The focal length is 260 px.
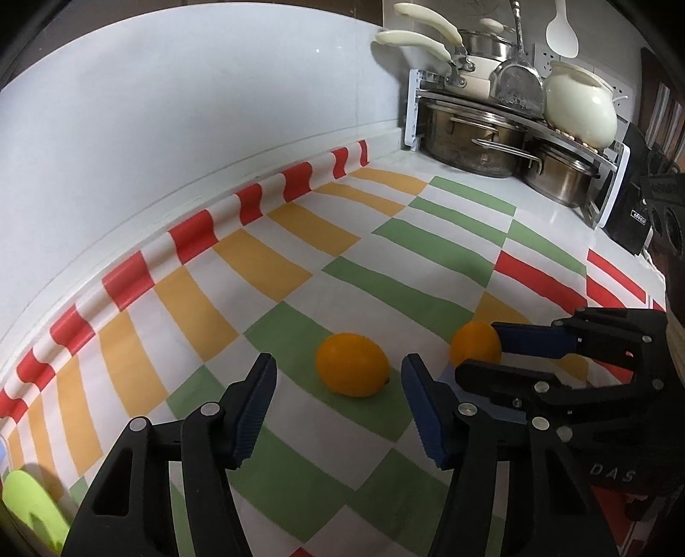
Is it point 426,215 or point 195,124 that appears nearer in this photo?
point 195,124

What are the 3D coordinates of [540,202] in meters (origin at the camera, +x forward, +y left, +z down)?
(0.329, -0.340, -0.150)

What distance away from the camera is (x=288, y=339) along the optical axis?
0.529ft

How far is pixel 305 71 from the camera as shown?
228mm

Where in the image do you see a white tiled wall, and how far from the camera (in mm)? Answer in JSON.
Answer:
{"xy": [171, 107], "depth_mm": 149}

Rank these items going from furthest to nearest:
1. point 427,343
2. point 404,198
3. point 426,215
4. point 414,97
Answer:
point 414,97 → point 404,198 → point 426,215 → point 427,343

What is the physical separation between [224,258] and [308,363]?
13.2cm

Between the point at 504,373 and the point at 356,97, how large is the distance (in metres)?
0.39

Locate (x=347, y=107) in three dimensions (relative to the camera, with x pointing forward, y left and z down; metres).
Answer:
(0.311, -0.011, -0.264)

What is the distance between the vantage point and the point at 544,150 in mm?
311

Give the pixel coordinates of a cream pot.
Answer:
[578,107]

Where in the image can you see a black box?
(634, 214)

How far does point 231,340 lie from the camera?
160 millimetres

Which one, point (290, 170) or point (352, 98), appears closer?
point (290, 170)

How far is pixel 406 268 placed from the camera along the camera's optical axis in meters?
0.21

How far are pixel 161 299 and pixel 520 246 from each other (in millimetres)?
352

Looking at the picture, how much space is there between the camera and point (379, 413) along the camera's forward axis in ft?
0.42

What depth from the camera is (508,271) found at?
0.20 metres

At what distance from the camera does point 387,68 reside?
32.2 cm

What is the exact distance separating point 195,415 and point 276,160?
0.911 ft
